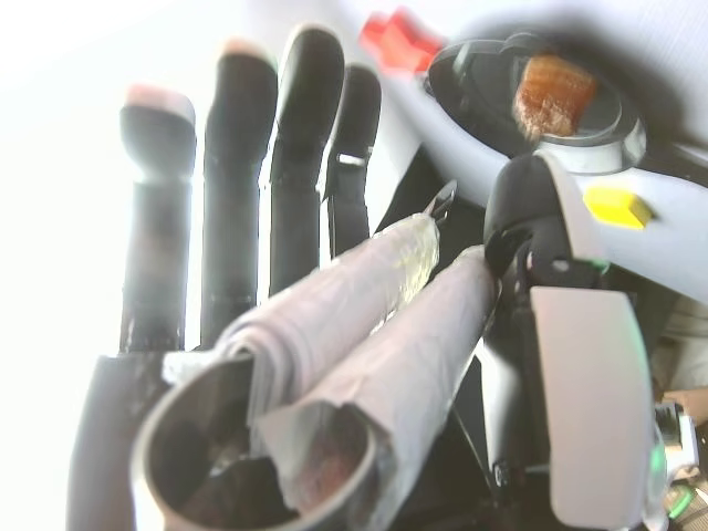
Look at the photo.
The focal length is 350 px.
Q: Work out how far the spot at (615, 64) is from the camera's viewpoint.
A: 6.8 inches.
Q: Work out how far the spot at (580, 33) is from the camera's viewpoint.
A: 6.5 inches.
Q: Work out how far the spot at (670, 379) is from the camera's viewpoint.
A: 39.1 inches.
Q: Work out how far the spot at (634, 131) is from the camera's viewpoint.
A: 8.0 inches.
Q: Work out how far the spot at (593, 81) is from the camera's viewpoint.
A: 7.4 inches.
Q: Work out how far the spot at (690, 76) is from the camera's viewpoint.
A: 6.2 inches.
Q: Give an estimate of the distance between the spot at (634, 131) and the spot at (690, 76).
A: 1.9 inches.
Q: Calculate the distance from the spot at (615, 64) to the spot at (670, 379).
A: 47.8 inches.
